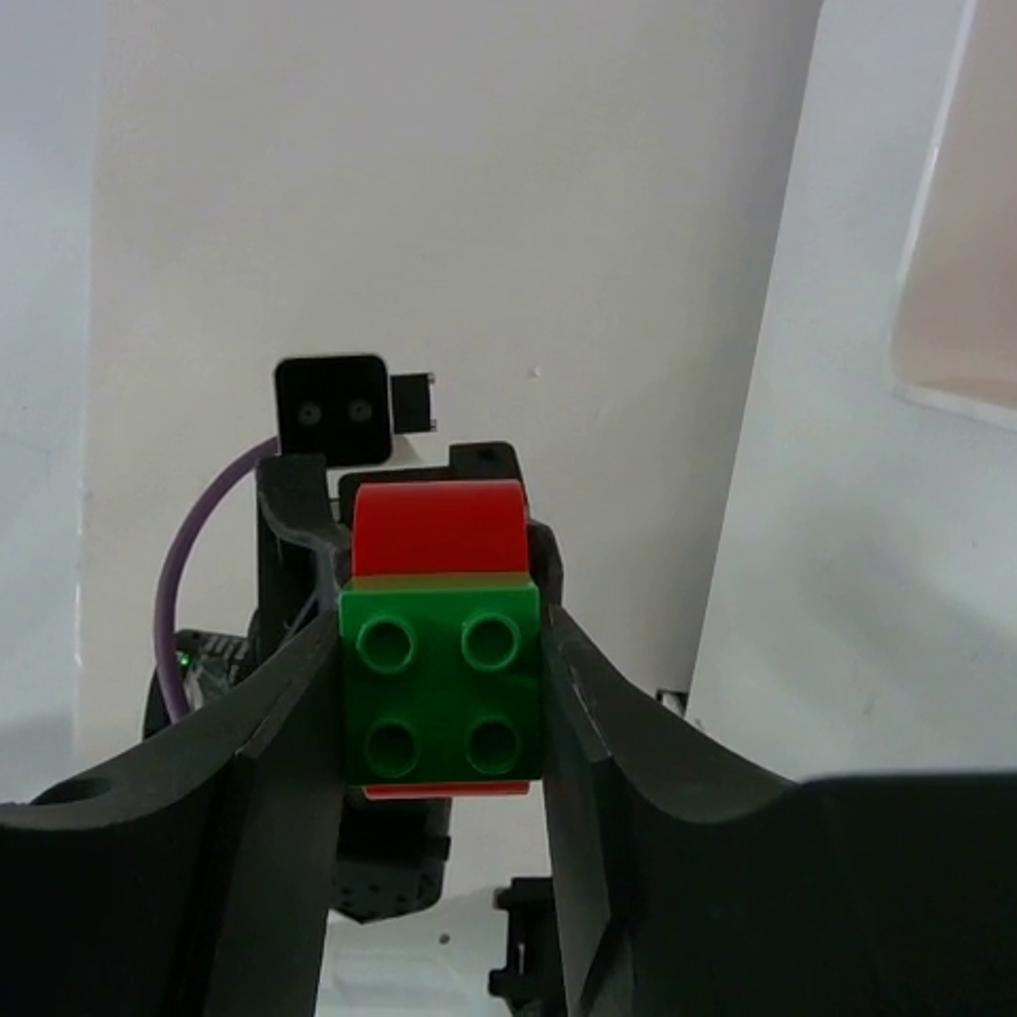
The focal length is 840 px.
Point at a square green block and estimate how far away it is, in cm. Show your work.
Location: (441, 647)
Edges: (438, 577), (443, 781)
Size in pixels = sqrt((443 - 438)^2 + (781 - 577)^2) = 204 px
True size ≈ 3.1 cm
Distance from the camera = focal length * true size / size in pixels = 840 * 3.1 / 204 = 12.8 cm
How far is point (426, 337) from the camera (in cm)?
72.4
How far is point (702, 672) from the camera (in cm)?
68.3
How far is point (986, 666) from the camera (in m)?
0.313
